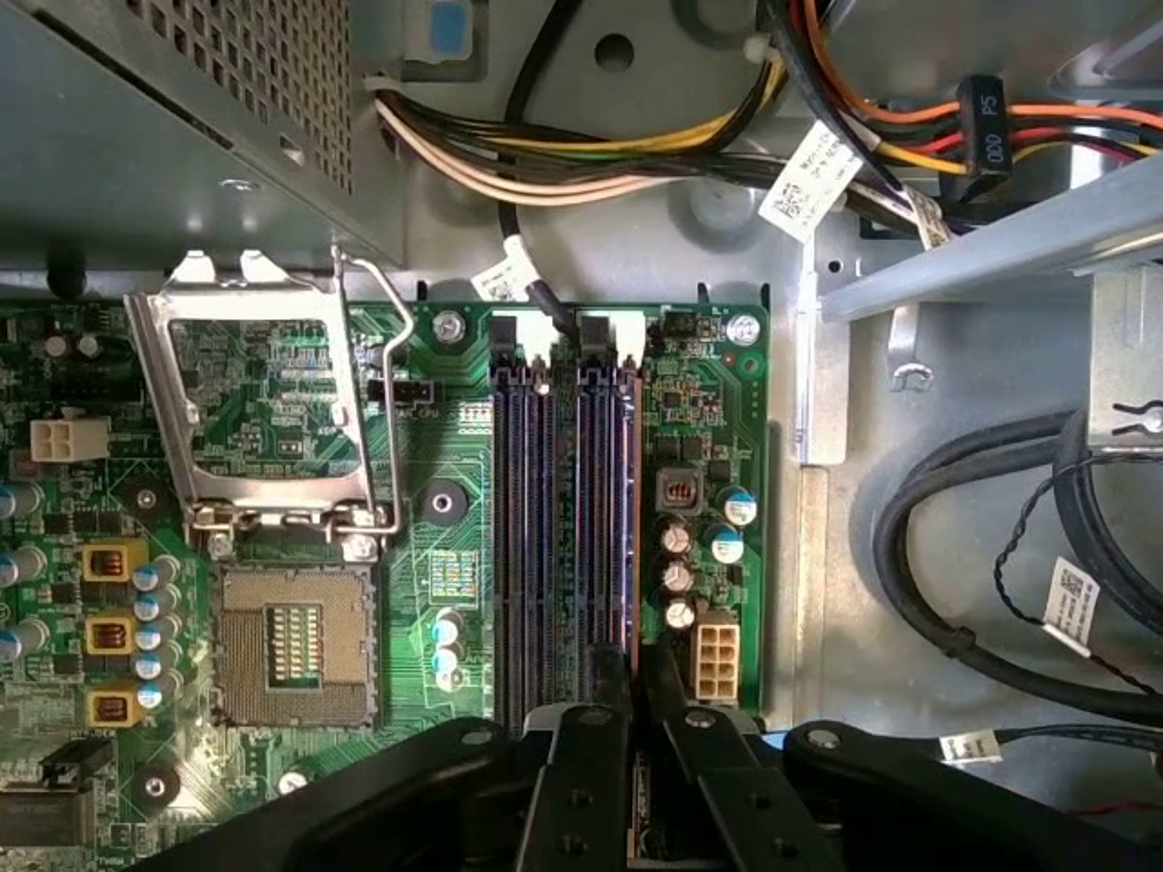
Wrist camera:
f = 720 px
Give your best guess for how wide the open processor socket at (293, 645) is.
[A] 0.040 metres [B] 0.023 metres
A
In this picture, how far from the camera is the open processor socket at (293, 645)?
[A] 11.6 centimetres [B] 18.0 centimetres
B
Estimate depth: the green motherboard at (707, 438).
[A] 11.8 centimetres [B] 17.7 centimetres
B
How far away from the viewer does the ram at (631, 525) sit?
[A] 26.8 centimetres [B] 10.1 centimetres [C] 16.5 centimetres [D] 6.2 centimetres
C
